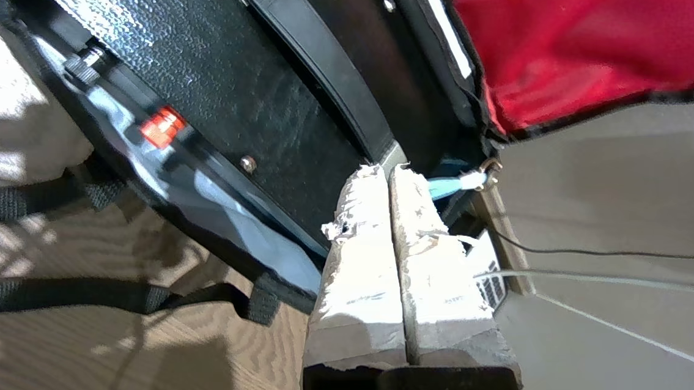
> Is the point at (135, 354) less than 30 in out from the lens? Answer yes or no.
Yes.
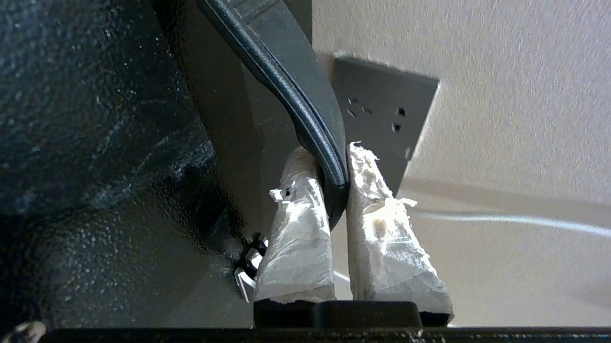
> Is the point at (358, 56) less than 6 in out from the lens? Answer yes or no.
No.
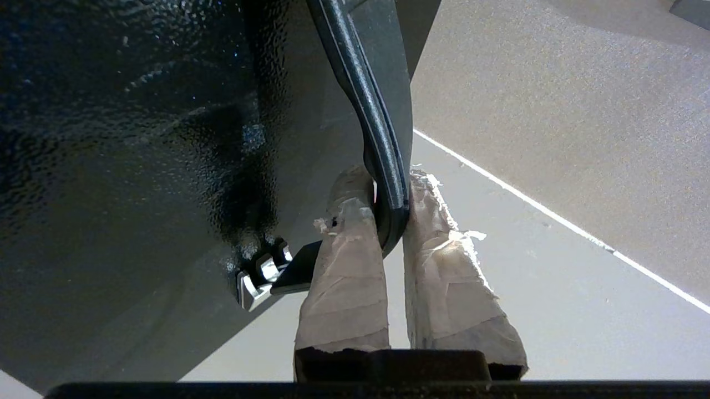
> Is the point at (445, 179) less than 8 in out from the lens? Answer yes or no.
No.
